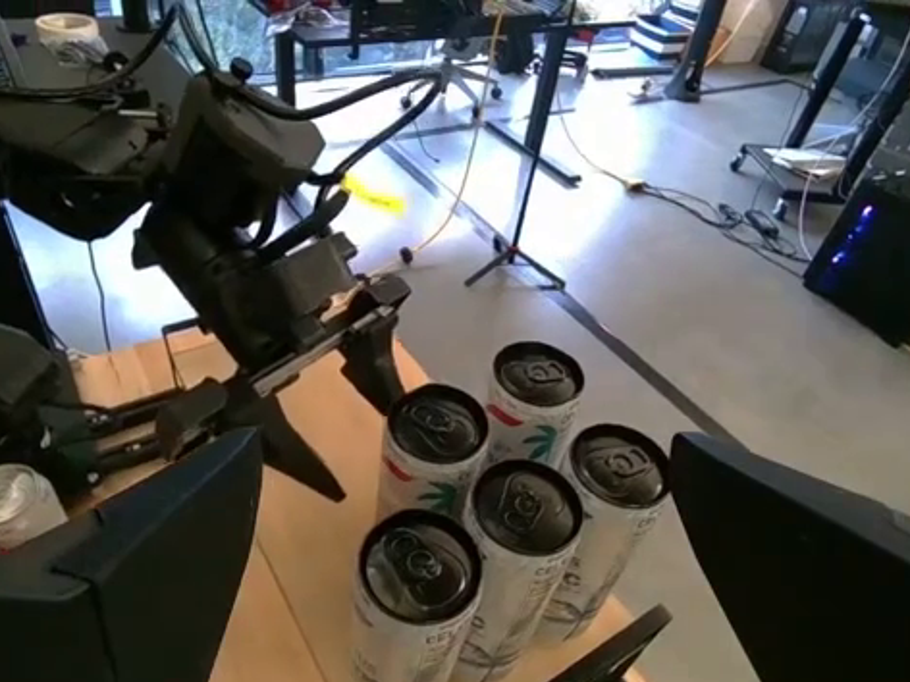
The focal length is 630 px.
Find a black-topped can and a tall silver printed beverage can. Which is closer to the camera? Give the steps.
Black-topped can: at (614, 469), depth ≈ 32.0 cm
Tall silver printed beverage can: at (417, 580), depth ≈ 26.3 cm
Depths: 26.3 < 32.0
Closer to the camera: tall silver printed beverage can
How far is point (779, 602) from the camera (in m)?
0.080
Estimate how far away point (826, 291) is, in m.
2.617
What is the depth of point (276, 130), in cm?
33.8
